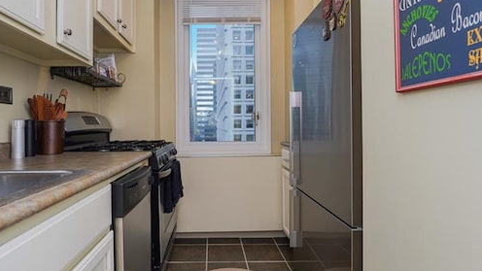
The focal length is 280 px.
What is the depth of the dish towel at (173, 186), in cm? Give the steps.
Opposite edges: (171, 162), (173, 209)
True size parallel to the image plane ~ 34.2 cm
Size in the image = sqrt((173 - 171)**2 + (209 - 162)**2) = 47 px
Depth = focal length * true size / size in the image = 280 * 34.2 / 47 = 203.7 cm
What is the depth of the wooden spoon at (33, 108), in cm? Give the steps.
Opposite edges: (30, 97), (34, 119)
True size parallel to the image plane ~ 12.8 cm
Size in the image = sqrt((34 - 30)**2 + (119 - 97)**2) = 22 px
Depth = focal length * true size / size in the image = 280 * 12.8 / 22 = 162.9 cm
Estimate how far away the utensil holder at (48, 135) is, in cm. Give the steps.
Opposite edges: (50, 120), (50, 155)
True size parallel to the image plane ~ 19.4 cm
Size in the image = 155 - 120 = 35 px
Depth = focal length * true size / size in the image = 280 * 19.4 / 35 = 155.2 cm
